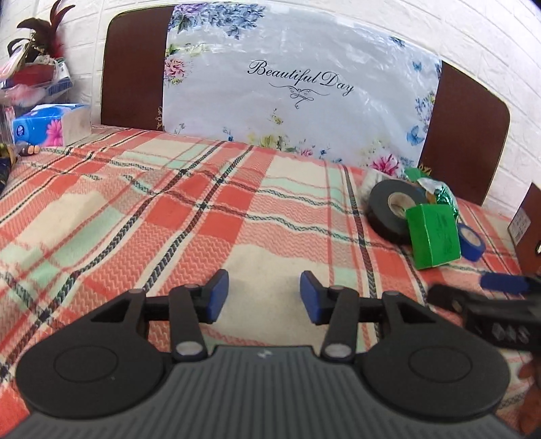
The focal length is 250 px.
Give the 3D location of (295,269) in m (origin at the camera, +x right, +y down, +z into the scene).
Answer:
(0.023, 0.036, 0.172)

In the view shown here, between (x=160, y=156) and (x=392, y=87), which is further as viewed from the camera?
(x=392, y=87)

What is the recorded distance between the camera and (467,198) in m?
0.38

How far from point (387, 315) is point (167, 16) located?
0.49 meters

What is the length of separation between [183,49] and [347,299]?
42.8 cm

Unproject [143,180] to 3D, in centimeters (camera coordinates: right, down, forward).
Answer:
(-11.7, -3.6, 22.8)

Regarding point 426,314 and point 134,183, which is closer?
point 426,314

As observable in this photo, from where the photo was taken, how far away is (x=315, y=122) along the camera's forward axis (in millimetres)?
376

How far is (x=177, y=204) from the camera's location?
213 millimetres

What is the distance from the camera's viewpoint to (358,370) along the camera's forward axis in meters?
0.05

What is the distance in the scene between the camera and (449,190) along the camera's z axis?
0.812ft

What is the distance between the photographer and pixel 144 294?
0.291ft

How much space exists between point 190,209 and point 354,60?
1.072ft

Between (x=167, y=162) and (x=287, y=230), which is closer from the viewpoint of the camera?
(x=287, y=230)

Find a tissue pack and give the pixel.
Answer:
(47, 123)

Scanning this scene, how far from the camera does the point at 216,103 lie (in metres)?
0.38

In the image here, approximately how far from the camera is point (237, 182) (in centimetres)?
26.1

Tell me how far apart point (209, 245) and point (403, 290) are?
0.15 m
